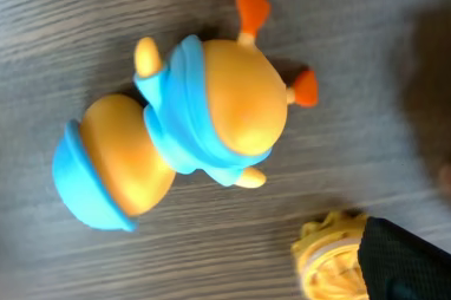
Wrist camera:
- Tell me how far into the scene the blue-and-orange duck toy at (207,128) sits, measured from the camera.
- About 13 centimeters.
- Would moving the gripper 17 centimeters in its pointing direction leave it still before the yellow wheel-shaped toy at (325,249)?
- Nope.
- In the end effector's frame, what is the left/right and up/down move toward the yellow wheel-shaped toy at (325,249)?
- 7 centimeters right, 8 centimeters down.
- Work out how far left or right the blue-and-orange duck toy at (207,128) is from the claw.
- 1 centimeter right.
